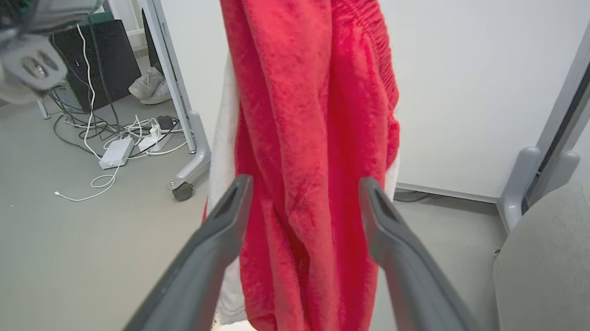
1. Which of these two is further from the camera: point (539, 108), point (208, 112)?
point (208, 112)
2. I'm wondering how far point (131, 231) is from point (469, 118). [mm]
approx. 962 mm
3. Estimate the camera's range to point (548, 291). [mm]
approx. 291 mm
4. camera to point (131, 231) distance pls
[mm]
approx. 806 mm
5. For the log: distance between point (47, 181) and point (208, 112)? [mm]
approx. 767 mm
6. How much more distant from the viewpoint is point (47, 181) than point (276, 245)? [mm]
approx. 944 mm
